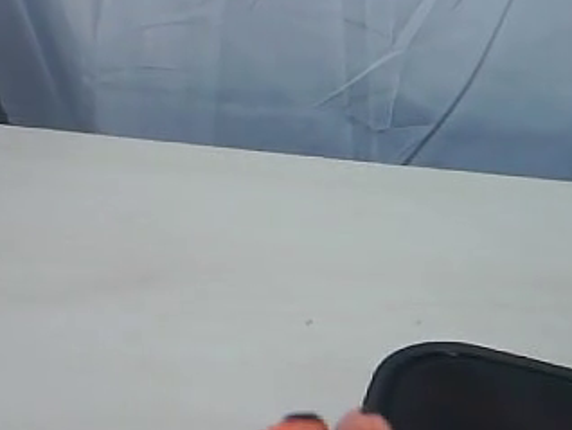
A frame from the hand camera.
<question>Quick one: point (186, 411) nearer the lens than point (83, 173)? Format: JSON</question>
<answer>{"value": true}</answer>
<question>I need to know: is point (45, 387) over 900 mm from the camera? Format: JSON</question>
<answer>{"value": false}</answer>
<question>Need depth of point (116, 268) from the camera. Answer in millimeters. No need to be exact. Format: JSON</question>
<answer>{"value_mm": 515}</answer>
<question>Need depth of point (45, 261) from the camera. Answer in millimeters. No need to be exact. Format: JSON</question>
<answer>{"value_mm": 514}</answer>
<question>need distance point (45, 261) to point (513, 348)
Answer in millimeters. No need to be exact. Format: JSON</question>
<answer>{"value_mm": 271}</answer>
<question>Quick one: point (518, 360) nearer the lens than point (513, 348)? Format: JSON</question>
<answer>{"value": true}</answer>
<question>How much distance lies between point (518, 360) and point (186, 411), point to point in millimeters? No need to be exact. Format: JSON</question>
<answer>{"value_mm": 156}</answer>
